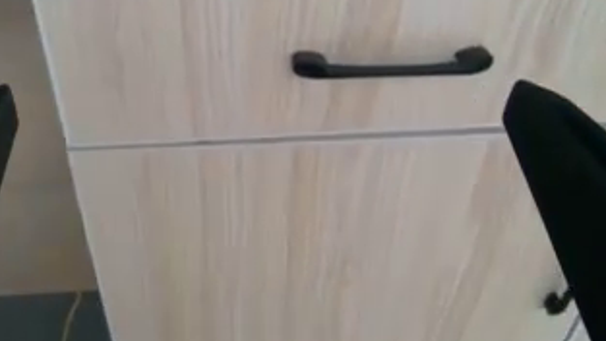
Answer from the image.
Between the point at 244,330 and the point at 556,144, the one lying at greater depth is the point at 244,330.
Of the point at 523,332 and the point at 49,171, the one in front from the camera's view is the point at 523,332.
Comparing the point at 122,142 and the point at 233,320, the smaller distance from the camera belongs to the point at 122,142.
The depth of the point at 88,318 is 1219 millimeters.
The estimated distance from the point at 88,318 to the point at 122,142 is 878 millimeters.
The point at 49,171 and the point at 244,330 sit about 593 millimeters from each other.
